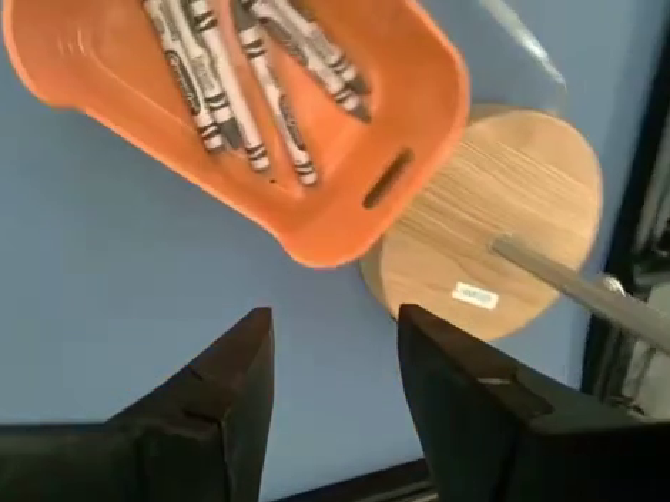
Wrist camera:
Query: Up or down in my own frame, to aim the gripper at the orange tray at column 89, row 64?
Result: up
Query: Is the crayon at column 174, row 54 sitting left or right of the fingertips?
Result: left
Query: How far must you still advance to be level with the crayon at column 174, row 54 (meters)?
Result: 0.117
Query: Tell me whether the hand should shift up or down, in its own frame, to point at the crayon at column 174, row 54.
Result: up
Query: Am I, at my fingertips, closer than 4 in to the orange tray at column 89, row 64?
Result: No.
